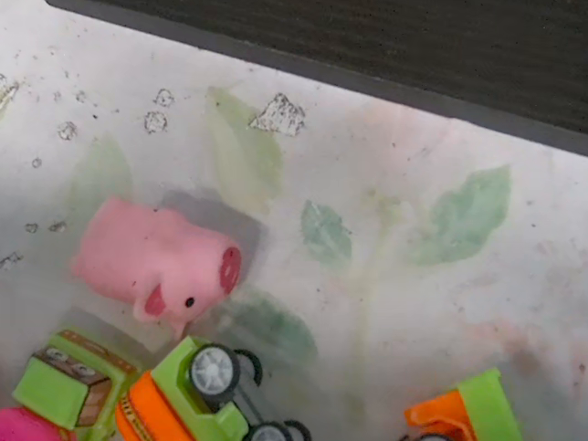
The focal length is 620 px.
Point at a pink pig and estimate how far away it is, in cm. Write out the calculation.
Pixel: (150, 260)
Edge pixels: (86, 231), (223, 297)
Span in the image = sqrt((223 - 86)^2 + (297 - 231)^2) = 152 px
Physical span ≈ 4.5 cm
Distance from the camera = focal length * physical span / span in the image = 620 * 4.5 / 152 = 18.4 cm
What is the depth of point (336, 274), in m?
0.183
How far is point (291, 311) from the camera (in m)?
0.183
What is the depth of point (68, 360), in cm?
16.9
